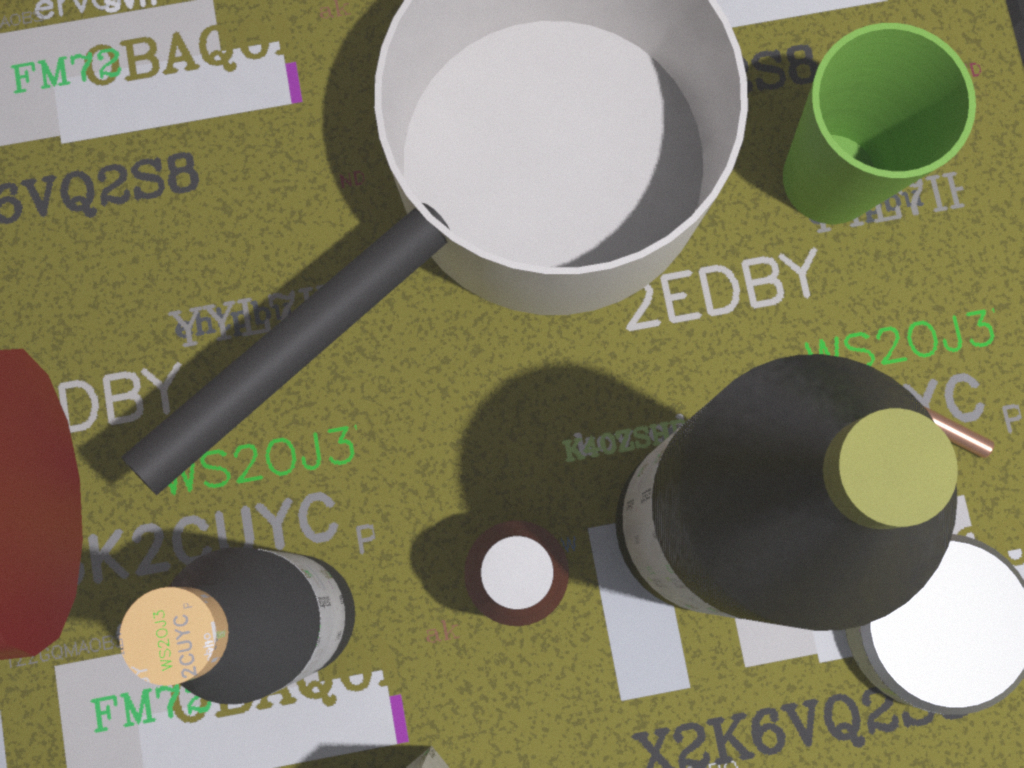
Compute the norm of the vector from the cup located at (877,121) to point (646,18).
A. 1112 mm
B. 542 mm
C. 264 mm
D. 129 mm
Answer: D
Order the cup located at (877,121) and the bottle located at (794,499) by distance to the camera: which is closest?
A. the cup
B. the bottle
Answer: B
Which is the more faraway one, point (624,522) or point (845,482)?
A. point (845,482)
B. point (624,522)
Answer: B
Estimate the distance from the camera to point (399,15).
A. 2545 mm
B. 5451 mm
C. 1188 mm
D. 555 mm
Answer: D
In this image, is the pot located at (513,174) over 300 mm away from the camera?
A. Yes
B. No
Answer: A
distance from camera to point (486,414)?
A. 621 mm
B. 155 mm
C. 310 mm
Answer: A
From the camera's point of view, is point (887,111) more than 300 mm away?
A. Yes
B. No
Answer: A
